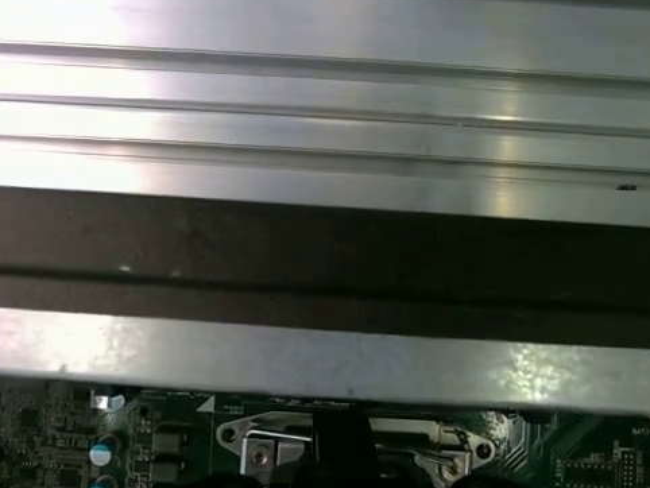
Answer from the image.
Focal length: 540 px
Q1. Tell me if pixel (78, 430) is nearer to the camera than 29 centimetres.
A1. Yes.

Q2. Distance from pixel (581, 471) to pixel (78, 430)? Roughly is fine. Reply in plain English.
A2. Around 19 centimetres, point to point.

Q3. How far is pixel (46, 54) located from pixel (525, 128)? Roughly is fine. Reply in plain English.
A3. The distance is about 22 centimetres.

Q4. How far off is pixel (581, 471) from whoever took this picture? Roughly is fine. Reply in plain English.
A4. Close to 20 centimetres.

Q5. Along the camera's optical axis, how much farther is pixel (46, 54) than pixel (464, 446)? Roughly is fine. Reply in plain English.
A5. Pixel (46, 54) is farther by 3 centimetres.

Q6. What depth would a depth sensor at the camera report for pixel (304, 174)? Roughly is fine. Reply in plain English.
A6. Looks like 24 centimetres.

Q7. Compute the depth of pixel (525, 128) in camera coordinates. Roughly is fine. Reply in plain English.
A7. Maybe 24 centimetres.

